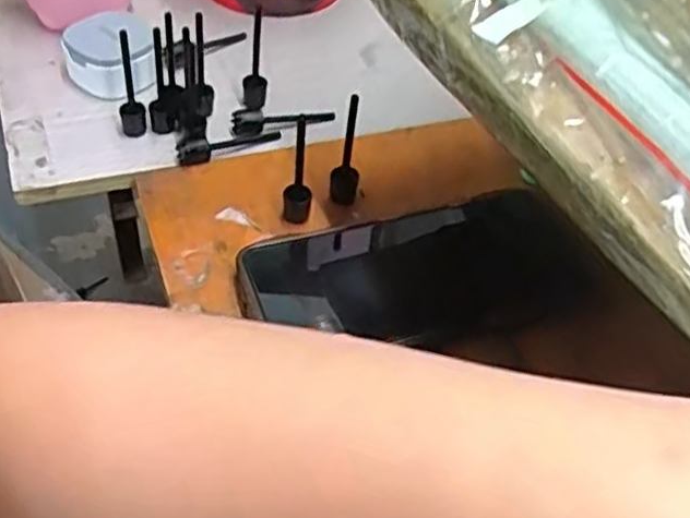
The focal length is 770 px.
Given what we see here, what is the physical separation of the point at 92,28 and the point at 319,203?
19.2 cm

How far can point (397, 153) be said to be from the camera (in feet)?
1.445

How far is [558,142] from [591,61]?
0.029 meters

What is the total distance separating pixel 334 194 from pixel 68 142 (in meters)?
0.159

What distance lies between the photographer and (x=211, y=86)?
0.454 meters

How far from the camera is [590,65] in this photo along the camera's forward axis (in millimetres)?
256

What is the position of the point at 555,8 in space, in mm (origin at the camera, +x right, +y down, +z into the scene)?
(72, -87, 279)

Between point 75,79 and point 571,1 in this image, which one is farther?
point 75,79

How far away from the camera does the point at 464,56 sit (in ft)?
0.941

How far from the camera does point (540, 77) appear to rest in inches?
10.53

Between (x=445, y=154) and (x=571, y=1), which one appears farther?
(x=445, y=154)

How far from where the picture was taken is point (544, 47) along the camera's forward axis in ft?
0.896

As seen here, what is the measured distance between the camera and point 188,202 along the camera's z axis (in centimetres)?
40.2

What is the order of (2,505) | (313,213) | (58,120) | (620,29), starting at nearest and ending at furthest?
(2,505) → (620,29) → (313,213) → (58,120)

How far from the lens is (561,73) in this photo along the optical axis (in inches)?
10.46

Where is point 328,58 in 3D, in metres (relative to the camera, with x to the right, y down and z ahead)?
(-0.012, -0.131, 0.511)

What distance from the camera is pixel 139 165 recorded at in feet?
1.394

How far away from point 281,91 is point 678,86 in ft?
0.893

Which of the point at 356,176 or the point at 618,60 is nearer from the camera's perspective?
the point at 618,60

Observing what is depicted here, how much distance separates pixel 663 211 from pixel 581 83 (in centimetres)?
5.7

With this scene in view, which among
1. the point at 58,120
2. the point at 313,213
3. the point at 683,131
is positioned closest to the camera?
the point at 683,131

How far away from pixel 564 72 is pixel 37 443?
20.1 cm

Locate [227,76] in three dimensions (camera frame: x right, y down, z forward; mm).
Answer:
(-74, -114, 483)
